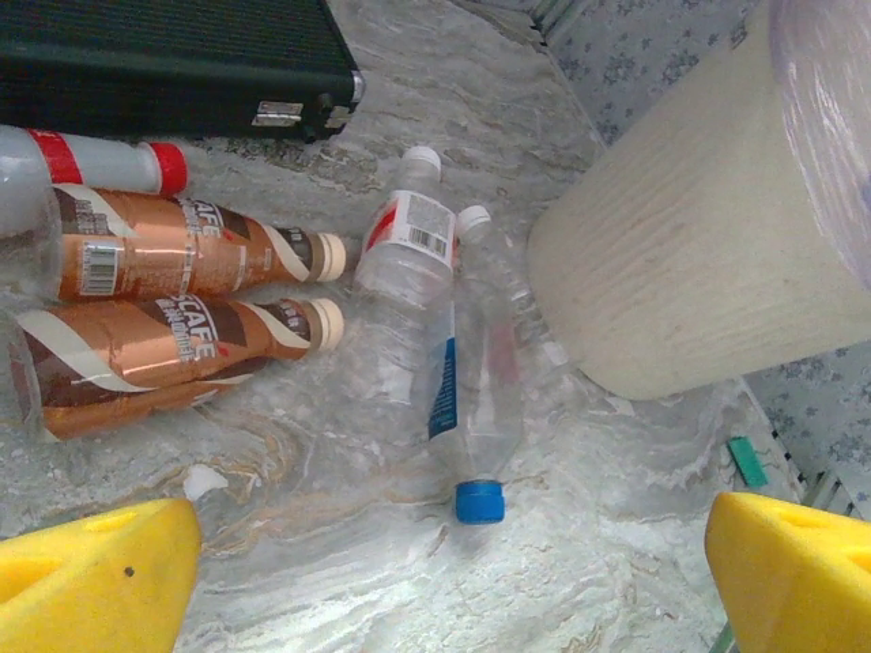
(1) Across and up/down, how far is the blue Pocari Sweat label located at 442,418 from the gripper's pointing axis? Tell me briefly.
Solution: Move the gripper 0.3 centimeters left and 12.9 centimeters down.
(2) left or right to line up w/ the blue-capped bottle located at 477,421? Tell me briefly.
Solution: right
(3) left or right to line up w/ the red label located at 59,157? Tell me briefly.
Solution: left
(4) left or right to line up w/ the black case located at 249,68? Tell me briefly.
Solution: left
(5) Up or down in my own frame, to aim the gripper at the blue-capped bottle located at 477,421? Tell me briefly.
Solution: The gripper should go down.
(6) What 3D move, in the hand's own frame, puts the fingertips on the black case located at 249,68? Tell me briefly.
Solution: Move 12.5 centimeters left, 7.5 centimeters up and 29.9 centimeters forward.
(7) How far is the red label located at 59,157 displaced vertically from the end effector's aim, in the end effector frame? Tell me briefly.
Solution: Shift 3.4 centimeters up to line up.
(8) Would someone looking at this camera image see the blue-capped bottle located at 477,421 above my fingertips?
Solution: Yes.
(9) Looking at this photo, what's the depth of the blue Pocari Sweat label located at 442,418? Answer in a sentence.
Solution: The camera is 34.3 centimeters from the blue Pocari Sweat label located at 442,418.
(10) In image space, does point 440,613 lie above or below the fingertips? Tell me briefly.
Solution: Point 440,613 appears below the fingertips in the camera image.
